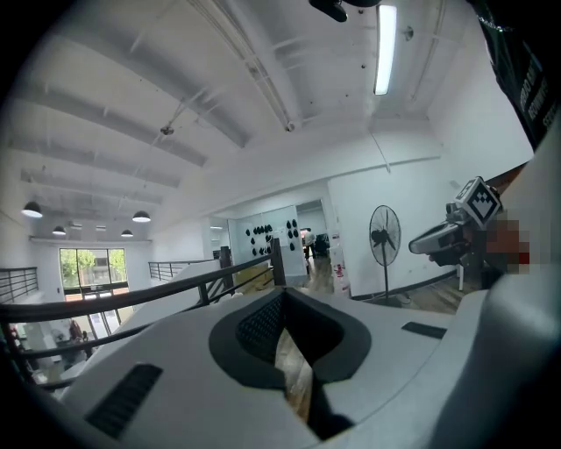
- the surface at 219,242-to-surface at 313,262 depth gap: 3.3 feet
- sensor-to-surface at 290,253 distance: 14.3 feet
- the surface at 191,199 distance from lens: 11.6 feet
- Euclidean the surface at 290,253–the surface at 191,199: 11.7 feet
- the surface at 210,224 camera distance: 13.5 feet
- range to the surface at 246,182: 9.1 feet
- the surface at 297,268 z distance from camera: 13.9 feet
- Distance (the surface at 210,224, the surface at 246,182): 7.5 feet
